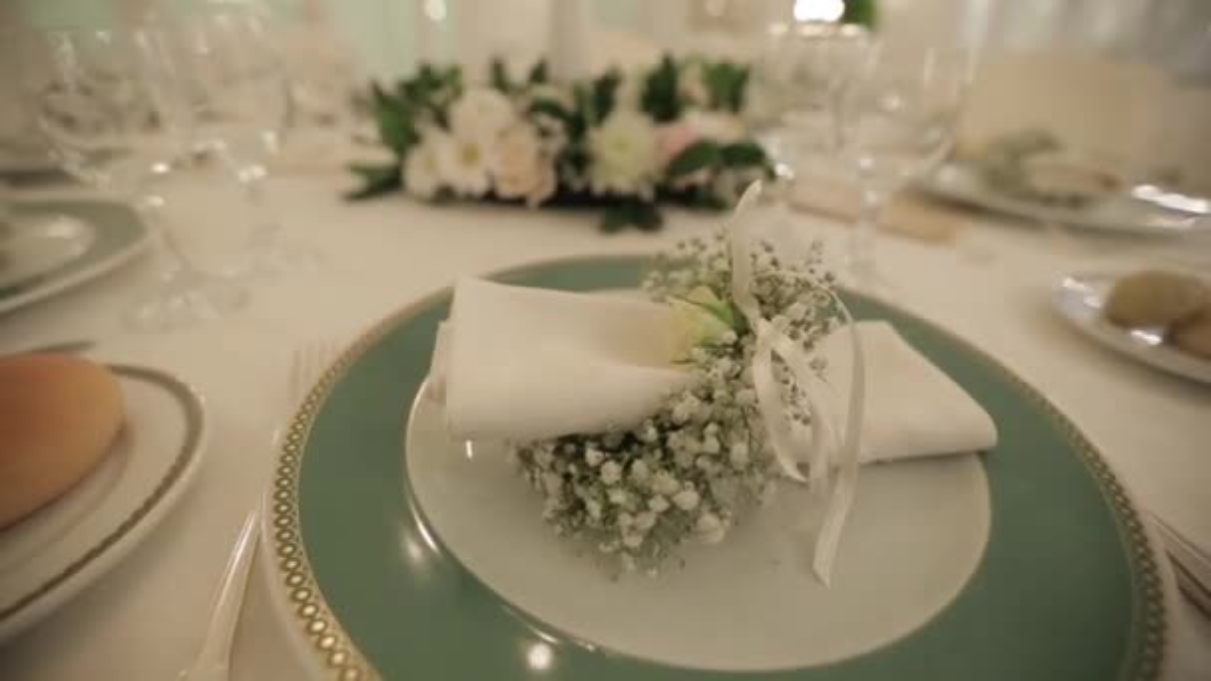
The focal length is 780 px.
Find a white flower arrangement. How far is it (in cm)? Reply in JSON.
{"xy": [572, 138], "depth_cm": 55.4}
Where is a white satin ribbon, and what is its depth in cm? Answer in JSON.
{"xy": [773, 401], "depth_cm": 25.9}
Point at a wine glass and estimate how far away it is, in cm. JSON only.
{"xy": [122, 152], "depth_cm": 43.0}
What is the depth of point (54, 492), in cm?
27.4
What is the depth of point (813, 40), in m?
0.484
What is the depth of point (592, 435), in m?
0.278
